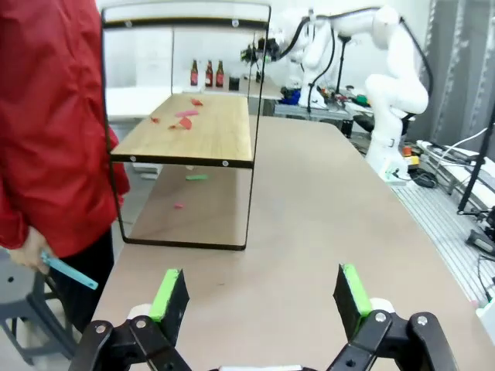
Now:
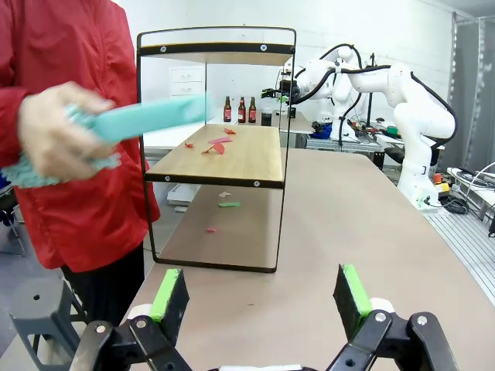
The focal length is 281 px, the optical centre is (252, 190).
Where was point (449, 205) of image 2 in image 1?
[418, 178]
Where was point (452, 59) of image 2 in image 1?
[427, 33]
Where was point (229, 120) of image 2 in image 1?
[196, 84]
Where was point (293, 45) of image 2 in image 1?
[267, 21]
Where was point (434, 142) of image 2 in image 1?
[404, 114]
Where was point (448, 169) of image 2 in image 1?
[418, 142]
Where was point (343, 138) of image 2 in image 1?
[312, 105]
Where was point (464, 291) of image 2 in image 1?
[433, 270]
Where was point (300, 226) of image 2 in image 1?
[269, 200]
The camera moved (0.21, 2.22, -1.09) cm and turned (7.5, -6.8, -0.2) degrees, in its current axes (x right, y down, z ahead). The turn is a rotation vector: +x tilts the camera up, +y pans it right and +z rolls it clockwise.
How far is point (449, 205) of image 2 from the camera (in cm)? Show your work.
Match in image 1: (418, 178)
Lens distortion: too large to triangulate
Depth ≈ 98.9 cm
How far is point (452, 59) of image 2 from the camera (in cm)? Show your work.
Match in image 1: (427, 33)
Lens distortion: too large to triangulate
Depth ≈ 271.8 cm
